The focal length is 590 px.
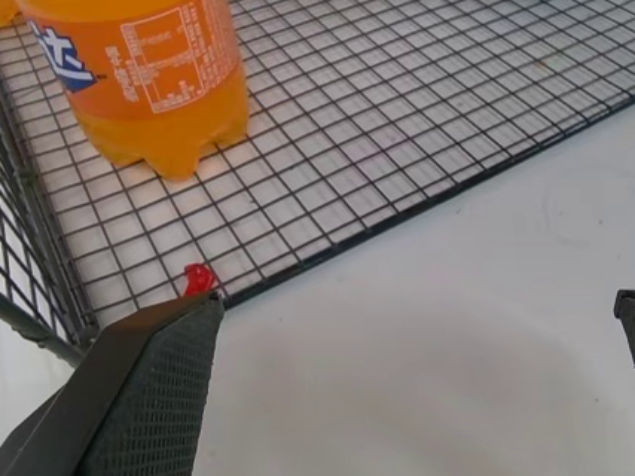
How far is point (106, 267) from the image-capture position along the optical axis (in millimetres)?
201

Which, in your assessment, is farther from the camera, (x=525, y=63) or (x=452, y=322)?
(x=525, y=63)

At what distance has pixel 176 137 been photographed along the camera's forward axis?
0.21 m

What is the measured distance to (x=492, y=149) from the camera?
0.711ft

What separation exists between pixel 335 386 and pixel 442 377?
29 millimetres

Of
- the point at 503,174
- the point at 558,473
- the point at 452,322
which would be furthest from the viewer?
the point at 503,174

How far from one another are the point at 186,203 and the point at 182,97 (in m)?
0.04

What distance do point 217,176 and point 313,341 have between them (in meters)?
0.08

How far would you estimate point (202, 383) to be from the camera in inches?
3.80

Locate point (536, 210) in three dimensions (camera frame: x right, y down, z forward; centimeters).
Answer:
(7.4, -0.9, 19.5)

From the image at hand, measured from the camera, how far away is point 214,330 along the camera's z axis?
104mm

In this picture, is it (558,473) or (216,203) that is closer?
(558,473)

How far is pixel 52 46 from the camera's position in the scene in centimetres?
18.7

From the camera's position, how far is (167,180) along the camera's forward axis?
226 millimetres

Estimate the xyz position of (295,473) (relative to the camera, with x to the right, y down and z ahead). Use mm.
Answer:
(-6, 59, 146)

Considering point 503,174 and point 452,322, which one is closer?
point 452,322

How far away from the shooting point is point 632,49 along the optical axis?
0.814 ft

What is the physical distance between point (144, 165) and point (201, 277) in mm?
66

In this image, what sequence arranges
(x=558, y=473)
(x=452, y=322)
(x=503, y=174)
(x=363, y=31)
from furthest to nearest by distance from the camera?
(x=363, y=31) → (x=503, y=174) → (x=452, y=322) → (x=558, y=473)

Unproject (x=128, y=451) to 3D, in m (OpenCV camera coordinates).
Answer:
(-0.022, 0.025, 0.069)

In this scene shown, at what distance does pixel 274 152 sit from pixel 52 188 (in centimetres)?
8.4

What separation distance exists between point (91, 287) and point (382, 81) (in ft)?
0.47

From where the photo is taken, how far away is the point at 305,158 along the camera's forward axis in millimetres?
224
